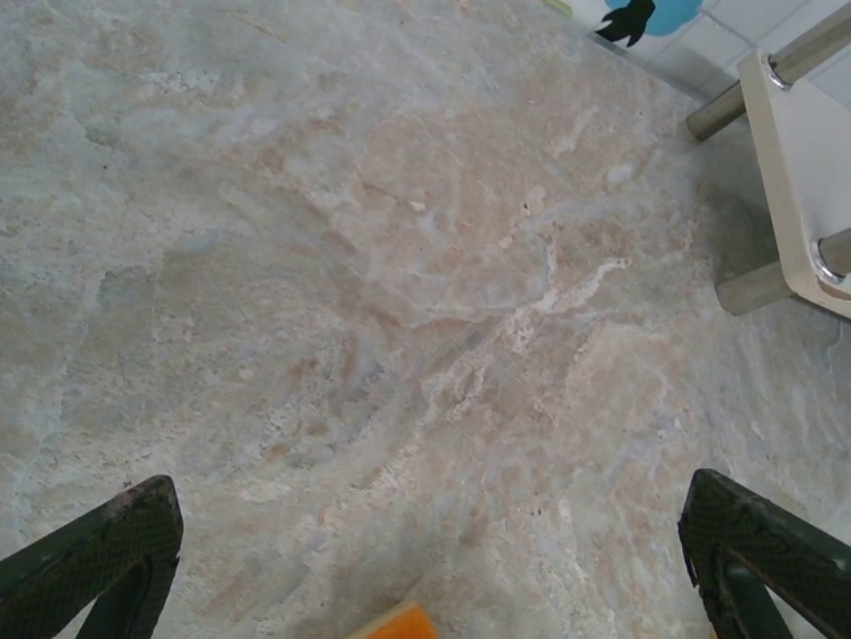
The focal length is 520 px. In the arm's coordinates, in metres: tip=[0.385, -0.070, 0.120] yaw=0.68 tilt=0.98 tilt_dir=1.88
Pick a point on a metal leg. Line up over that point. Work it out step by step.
Metal leg: pixel (829, 36)
Going straight down, the gripper lands at: (283, 523)
Offset right in the picture ≈ 0.298 m
Offset up in the picture ≈ 0.295 m
Picture right, in the arm's axes = (cos(yaw), sin(yaw)) = (cos(0.68), sin(0.68)) = (0.778, 0.629)
Picture up, in the arm's axes = (-sin(yaw), cos(yaw)) = (-0.629, 0.778)
Move = offset right · picture right + offset up · picture up = 0.298 · (0.778, 0.629) + 0.295 · (-0.629, 0.778) = (0.046, 0.417) m
New position = tip + move = (0.385, -0.070) + (0.046, 0.417) = (0.431, 0.347) m
Distance to move = √(0.046² + 0.417²) = 0.420 m
Already lined up (within 0.02 m)? 0.420 ≥ 0.02, so no
